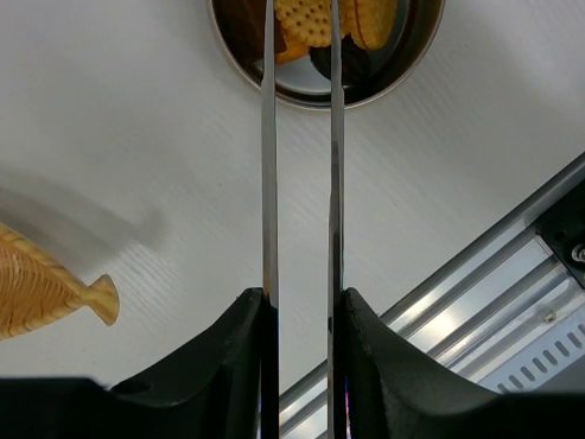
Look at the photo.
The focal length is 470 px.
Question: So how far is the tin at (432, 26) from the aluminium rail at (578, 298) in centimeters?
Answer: 23.3 cm.

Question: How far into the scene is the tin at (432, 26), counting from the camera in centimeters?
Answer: 22.4 cm.

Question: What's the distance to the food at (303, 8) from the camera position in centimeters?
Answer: 23.0 cm.

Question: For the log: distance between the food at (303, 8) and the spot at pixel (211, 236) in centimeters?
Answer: 15.0 cm.

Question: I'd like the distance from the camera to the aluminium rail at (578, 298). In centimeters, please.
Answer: 33.2 cm.

